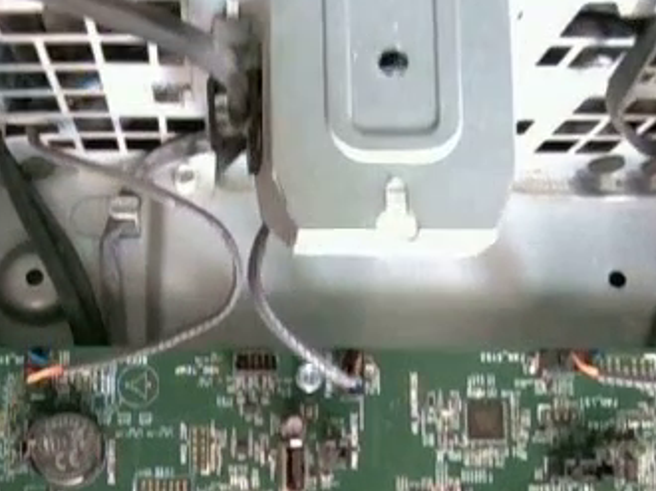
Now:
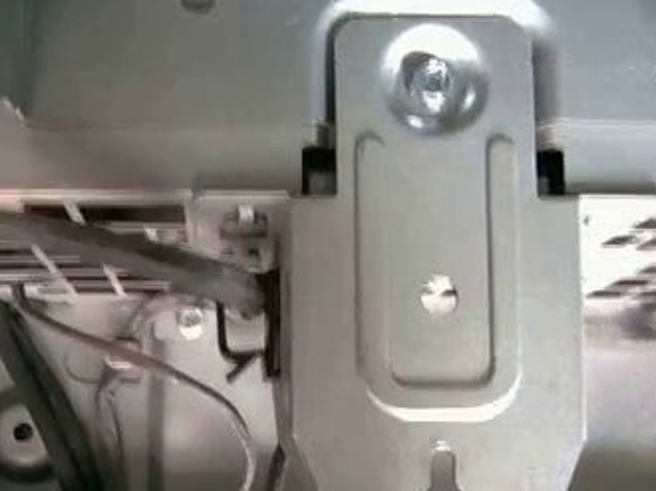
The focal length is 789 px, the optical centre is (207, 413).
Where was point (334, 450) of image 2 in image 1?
[307, 185]
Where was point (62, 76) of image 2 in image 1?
out of view
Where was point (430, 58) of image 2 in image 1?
out of view
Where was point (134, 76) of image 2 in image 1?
out of view
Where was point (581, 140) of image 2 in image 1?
out of view
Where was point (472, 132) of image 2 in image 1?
out of view
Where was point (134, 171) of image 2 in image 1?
out of view
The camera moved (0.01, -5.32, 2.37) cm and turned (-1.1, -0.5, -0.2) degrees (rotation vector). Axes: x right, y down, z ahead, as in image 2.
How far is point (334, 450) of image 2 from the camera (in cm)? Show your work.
Match in image 1: (307, 185)
Lens distortion: small
Without the rotation = (307, 185) rotated by (1.1, 0.5, 0.2) degrees = (315, 169)
Disparity in y = 169 - 450 = -281 px
Pixels from centre = 169 - 413 = -244 px
Depth = (focal length * move down - pixels from centre * move ahead) / disparity = (789 * (-5.32) - (-244) * 2.37) / (-281) = (-4197.48 - (-578.28)) / (-281) = -3619.2 / (-281) = 12.9 cm
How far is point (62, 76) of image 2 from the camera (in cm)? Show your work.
Match in image 1: out of view, so can't triangulate
Estimated depth ~ 13.3 cm
